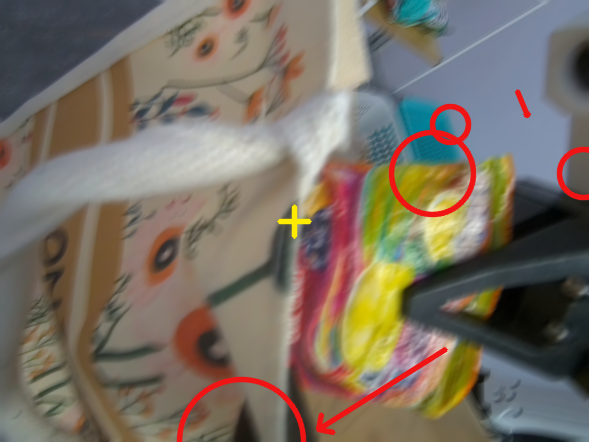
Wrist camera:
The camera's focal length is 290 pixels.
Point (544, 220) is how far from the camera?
Around 14.0 centimeters

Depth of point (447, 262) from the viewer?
Around 12.0 centimeters

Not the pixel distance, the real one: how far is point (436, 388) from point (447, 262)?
Around 5.4 centimeters

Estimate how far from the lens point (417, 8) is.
Around 48.5 centimeters

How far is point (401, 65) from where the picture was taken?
Around 80.0 centimeters

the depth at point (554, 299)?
Around 12.7 centimeters

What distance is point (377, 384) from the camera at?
Around 11.7 centimeters

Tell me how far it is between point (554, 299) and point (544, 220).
Around 3.3 centimeters

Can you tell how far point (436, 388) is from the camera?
Around 13.1 centimeters

